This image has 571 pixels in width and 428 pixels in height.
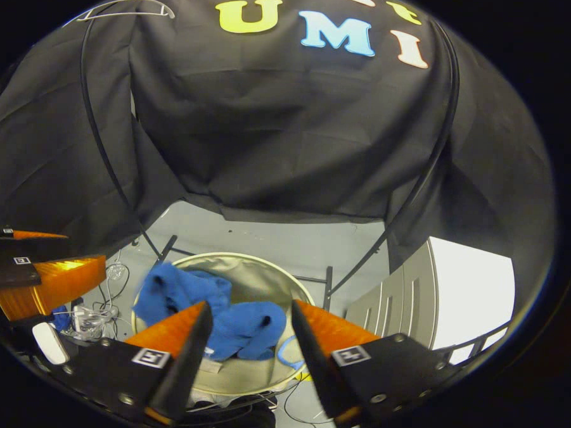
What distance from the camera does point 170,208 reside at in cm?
106.6

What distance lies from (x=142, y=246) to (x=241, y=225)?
0.57 meters

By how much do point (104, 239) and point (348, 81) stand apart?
1450 mm

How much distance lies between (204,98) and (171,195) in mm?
666

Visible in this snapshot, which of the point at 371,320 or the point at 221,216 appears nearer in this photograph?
the point at 371,320

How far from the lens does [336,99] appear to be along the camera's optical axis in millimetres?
712

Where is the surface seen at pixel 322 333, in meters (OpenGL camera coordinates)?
(0.025, -0.078, -0.098)

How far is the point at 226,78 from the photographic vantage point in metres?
0.63

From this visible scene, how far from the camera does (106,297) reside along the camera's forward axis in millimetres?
630

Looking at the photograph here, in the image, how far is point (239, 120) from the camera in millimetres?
758

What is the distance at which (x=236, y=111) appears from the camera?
0.73 meters

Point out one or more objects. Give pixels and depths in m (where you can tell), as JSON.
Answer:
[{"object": "blue garment", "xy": [218, 320]}, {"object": "grey slatted panel", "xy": [397, 303], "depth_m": 0.429}, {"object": "hamper", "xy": [262, 270]}]

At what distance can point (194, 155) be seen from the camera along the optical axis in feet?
2.83

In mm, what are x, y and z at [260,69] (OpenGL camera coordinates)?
(-66, 665, -618)

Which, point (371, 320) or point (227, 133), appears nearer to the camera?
point (371, 320)

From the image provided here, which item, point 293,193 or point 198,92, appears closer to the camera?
point 198,92

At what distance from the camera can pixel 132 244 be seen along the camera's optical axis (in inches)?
34.23

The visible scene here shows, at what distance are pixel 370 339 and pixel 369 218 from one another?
3.755 feet
